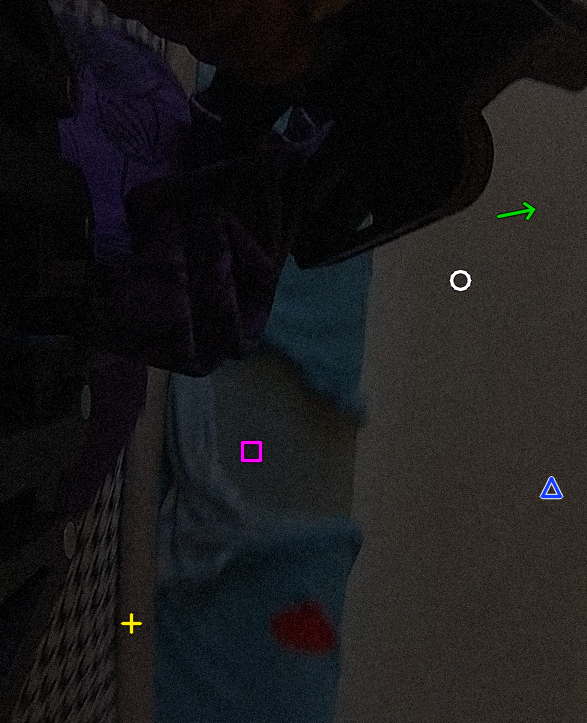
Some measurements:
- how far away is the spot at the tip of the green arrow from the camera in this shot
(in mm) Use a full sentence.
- The estimated depth of the spot at the tip of the green arrow from the camera is 584 mm.
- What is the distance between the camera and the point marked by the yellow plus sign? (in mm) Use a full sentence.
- In camera coordinates, the point marked by the yellow plus sign has a depth of 466 mm.
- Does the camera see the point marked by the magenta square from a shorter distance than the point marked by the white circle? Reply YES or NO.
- YES.
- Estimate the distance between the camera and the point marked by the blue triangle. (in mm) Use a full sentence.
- The point marked by the blue triangle lies at roughly 563 mm from the camera.
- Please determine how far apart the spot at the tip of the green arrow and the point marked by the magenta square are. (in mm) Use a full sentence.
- Between the spot at the tip of the green arrow and the point marked by the magenta square, the distance is 356 mm.
